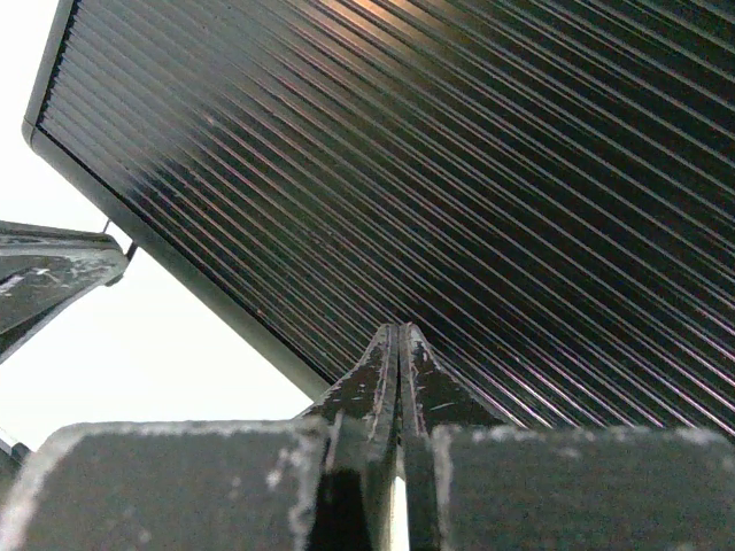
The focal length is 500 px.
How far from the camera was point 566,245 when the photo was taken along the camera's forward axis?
0.415 feet

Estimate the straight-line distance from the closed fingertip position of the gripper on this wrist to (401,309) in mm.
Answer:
8

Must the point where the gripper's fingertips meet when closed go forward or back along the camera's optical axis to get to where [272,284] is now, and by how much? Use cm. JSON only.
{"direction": "forward", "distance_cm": 2.0}

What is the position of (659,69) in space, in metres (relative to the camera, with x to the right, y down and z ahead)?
(0.070, -0.049, 0.112)

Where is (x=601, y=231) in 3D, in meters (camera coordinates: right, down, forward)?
(0.060, -0.011, 0.122)

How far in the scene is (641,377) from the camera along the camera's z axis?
0.405ft

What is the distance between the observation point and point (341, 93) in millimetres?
149

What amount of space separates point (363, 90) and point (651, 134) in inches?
3.11

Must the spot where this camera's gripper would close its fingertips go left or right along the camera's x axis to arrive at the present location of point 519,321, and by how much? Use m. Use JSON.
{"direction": "right", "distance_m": 0.033}

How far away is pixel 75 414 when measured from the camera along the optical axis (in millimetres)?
328

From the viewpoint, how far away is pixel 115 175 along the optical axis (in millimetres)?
193

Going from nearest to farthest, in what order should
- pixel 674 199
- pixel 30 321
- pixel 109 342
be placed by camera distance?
pixel 674 199, pixel 30 321, pixel 109 342

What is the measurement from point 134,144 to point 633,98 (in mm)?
166

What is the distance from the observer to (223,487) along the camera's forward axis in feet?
0.10

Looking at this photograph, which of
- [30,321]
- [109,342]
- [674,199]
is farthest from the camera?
[109,342]

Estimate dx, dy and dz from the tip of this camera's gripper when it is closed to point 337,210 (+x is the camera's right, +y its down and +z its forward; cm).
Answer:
(-1.9, -3.8, 0.6)

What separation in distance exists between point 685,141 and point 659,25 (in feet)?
0.09

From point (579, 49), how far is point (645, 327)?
0.237 ft

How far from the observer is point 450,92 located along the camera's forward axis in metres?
0.13

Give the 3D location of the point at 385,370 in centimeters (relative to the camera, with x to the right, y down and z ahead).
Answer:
(0.4, 2.0, 10.5)

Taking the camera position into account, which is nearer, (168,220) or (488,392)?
(488,392)

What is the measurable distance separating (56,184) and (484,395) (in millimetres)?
286

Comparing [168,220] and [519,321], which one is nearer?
[519,321]

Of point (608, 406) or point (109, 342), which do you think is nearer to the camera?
point (608, 406)

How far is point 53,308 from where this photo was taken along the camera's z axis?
205 millimetres

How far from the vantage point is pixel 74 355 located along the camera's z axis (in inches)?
12.62

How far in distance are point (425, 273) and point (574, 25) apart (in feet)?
0.25
